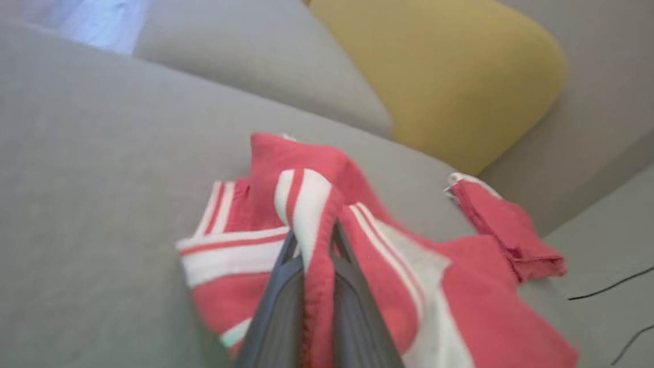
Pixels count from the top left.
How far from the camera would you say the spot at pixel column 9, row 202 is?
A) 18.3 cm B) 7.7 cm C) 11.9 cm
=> C)
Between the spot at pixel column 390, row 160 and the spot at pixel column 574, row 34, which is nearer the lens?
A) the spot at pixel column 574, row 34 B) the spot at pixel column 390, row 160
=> B)
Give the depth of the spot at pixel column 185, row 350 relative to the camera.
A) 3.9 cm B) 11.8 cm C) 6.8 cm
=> B)
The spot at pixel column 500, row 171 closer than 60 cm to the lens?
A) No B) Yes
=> A)
